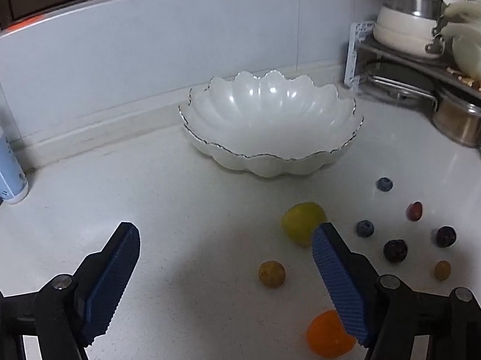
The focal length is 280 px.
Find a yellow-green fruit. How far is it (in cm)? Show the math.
Position in the image: (301, 218)
Edges: (290, 240), (315, 202)
Size in pixels = √((315 - 290)² + (240 - 202)²) = 45 px
Real size ≈ 4.9 cm
Distance from the camera = focal length × real size / size in pixels = 280 × 4.9 / 45 = 30.5 cm
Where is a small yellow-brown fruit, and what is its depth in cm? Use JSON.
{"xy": [271, 272], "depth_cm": 25.3}
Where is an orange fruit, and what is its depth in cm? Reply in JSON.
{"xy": [328, 334], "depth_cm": 18.3}
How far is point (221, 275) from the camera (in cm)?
27.4
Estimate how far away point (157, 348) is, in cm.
20.7
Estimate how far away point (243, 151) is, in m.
0.43
